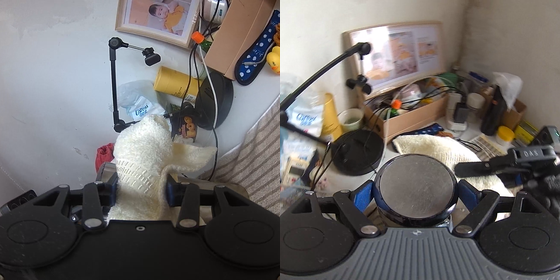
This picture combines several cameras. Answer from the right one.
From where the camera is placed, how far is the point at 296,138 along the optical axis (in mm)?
273

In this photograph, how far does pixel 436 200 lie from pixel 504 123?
22.01 inches

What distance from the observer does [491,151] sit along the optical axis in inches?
20.50

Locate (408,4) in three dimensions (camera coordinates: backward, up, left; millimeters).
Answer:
(-413, 471, 35)

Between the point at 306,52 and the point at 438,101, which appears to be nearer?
the point at 306,52

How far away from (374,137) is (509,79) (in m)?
0.457

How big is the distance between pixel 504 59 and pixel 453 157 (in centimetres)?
61.1

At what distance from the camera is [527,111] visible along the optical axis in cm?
58.4

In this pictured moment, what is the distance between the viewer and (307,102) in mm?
262

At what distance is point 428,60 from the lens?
581mm

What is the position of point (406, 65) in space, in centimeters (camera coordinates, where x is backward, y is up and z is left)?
(-53.2, 26.5, 4.8)

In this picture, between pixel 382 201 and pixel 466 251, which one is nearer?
pixel 466 251

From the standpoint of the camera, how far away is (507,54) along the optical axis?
540mm

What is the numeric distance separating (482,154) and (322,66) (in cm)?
56.9

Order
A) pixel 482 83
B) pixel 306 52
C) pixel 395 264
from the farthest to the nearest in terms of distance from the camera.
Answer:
pixel 482 83
pixel 306 52
pixel 395 264

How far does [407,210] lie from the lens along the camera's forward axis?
0.110 metres

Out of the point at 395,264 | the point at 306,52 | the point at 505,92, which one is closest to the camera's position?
the point at 395,264

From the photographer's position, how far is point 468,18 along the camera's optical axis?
0.579 m

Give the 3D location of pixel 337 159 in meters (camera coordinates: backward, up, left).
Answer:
(-0.400, -0.052, 0.226)

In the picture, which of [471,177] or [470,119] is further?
[470,119]

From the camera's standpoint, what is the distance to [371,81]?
478 millimetres

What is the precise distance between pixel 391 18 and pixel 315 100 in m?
0.375

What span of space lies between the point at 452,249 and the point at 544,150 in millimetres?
184
